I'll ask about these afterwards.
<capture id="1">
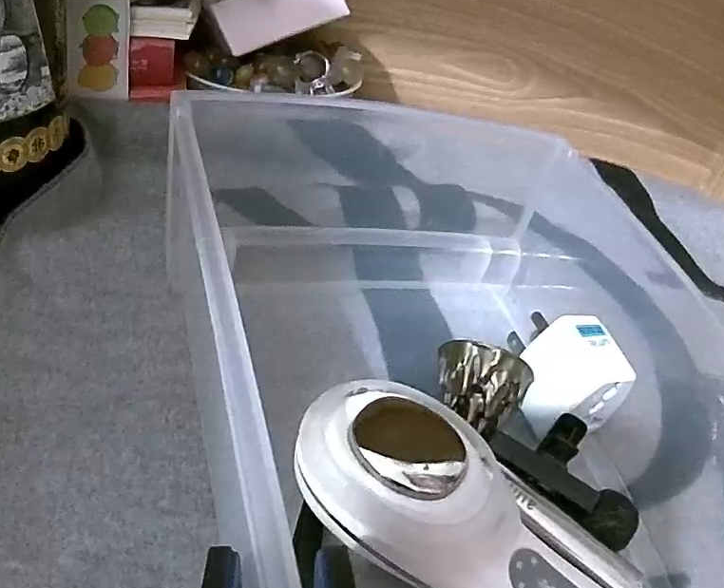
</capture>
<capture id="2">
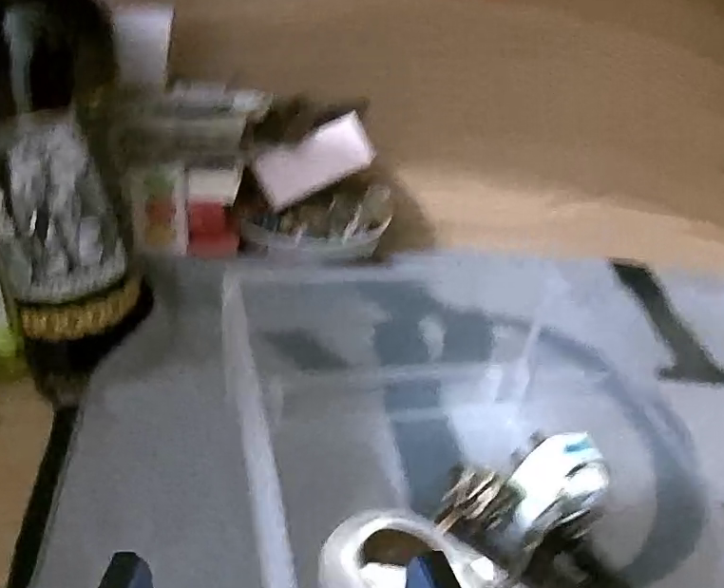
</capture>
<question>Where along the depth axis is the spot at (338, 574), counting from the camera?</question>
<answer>Around 0.173 m.</answer>
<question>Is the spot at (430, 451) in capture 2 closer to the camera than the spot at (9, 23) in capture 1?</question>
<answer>No.</answer>
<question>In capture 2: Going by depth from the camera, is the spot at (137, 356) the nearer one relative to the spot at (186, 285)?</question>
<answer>Yes.</answer>
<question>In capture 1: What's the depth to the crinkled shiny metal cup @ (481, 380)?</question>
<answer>Around 0.184 m.</answer>
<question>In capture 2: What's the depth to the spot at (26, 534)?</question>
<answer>Around 0.209 m.</answer>
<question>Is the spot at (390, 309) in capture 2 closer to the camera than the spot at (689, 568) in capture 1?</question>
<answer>No.</answer>
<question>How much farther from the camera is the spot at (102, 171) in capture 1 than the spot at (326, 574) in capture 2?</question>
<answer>0.073 m.</answer>
